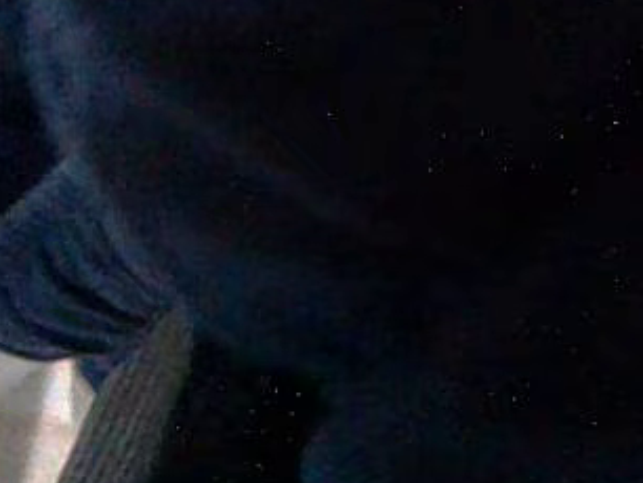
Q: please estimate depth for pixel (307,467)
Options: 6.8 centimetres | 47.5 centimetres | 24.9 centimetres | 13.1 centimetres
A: 6.8 centimetres
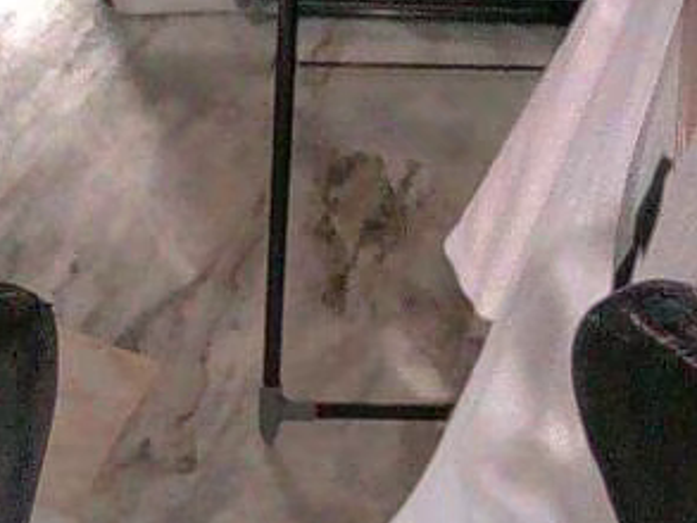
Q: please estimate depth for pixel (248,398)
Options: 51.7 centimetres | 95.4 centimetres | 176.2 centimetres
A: 95.4 centimetres
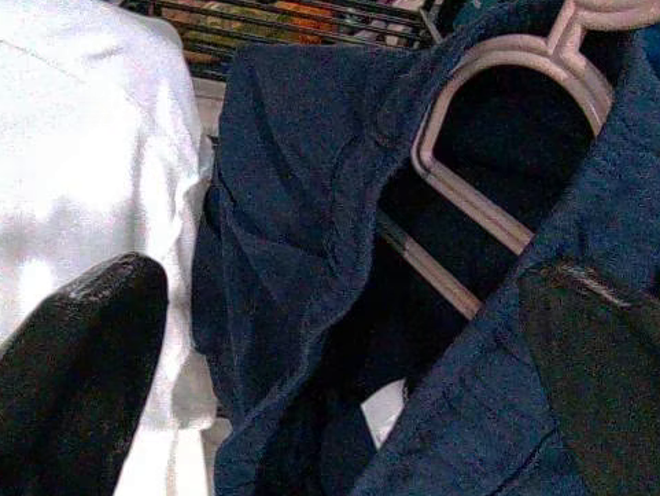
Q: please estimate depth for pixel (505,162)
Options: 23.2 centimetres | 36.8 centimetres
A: 23.2 centimetres
